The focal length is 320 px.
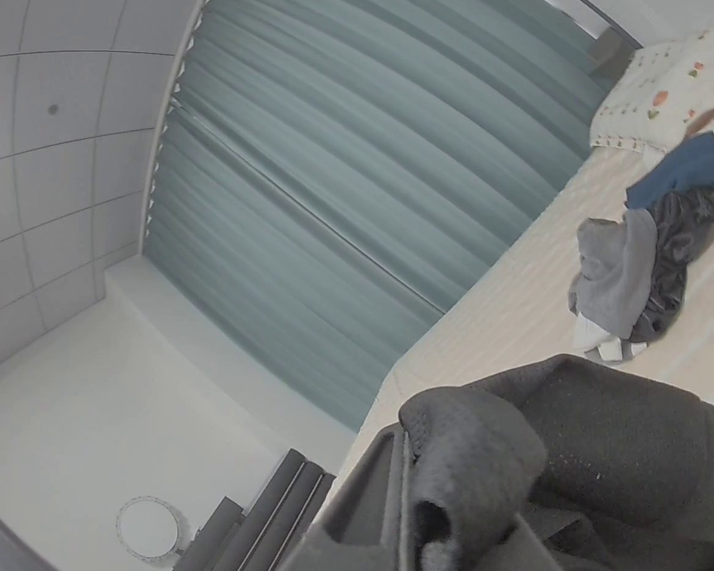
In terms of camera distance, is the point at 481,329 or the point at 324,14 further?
the point at 324,14

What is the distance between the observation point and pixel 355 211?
187.1 cm

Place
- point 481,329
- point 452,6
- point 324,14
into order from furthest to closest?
point 324,14
point 452,6
point 481,329

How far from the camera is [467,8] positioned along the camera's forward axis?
1129 mm

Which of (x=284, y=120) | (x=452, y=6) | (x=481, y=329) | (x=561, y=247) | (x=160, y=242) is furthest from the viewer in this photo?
(x=160, y=242)

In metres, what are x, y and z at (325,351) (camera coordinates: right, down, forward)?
(-0.254, 0.526, 2.539)

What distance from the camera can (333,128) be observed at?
1.690 m

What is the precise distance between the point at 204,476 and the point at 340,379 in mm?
1451

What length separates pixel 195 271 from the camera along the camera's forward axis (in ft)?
9.144

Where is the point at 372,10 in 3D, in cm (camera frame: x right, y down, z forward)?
(2.6, -143.3, 130.2)

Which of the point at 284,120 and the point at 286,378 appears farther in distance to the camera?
the point at 286,378

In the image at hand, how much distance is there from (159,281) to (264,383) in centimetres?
145.6

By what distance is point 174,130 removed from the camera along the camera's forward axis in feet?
7.226

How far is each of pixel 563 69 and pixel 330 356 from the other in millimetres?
2453

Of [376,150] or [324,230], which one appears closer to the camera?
[376,150]

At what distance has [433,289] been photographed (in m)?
1.897

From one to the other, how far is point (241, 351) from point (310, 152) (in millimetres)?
1974

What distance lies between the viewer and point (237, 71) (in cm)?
176.6

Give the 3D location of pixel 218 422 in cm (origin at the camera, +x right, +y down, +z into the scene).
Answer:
(-128.7, 124.3, 272.7)

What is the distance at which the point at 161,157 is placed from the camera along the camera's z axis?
238.6cm

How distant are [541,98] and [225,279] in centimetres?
261.0

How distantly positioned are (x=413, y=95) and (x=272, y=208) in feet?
3.886

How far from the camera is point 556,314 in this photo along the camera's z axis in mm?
616
